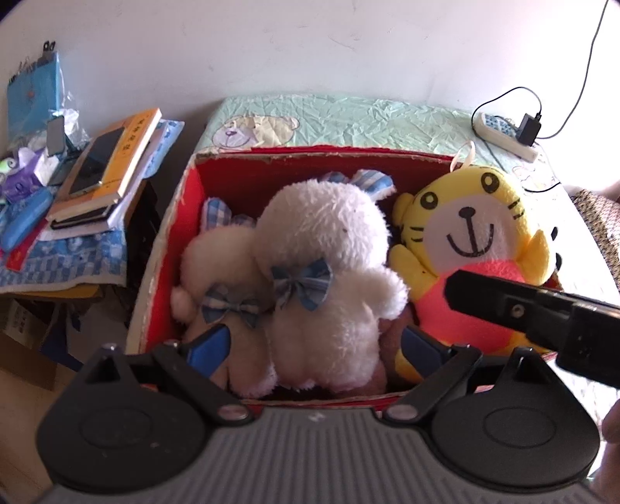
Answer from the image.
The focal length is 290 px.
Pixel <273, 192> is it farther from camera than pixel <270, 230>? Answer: yes
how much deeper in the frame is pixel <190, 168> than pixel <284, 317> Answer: approx. 5.2 cm
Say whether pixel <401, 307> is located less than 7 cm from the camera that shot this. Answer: no
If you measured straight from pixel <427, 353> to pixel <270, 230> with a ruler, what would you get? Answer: approx. 9.7 cm
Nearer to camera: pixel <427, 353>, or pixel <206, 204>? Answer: pixel <427, 353>
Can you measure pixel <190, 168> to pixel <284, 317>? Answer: approx. 14.1 cm
